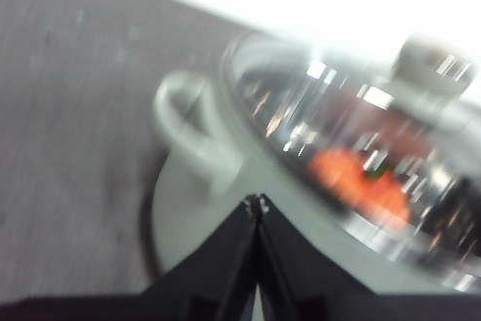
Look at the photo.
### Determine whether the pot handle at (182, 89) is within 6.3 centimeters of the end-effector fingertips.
Nope

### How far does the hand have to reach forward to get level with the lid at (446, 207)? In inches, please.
About 8 inches

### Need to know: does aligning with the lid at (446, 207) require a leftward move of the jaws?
Nope

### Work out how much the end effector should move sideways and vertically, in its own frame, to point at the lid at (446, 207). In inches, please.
Right by 6 inches, down by 5 inches

